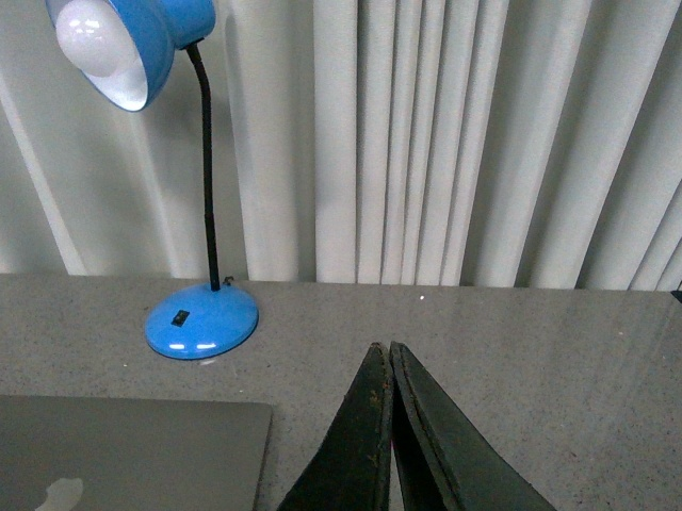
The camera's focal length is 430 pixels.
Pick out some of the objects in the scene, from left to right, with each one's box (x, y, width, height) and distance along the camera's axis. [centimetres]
1. white curtain: [0, 0, 682, 290], 54.4 cm
2. dark gray mat: [0, 396, 272, 115], 37.5 cm
3. blue desk lamp: [46, 0, 212, 360], 34.3 cm

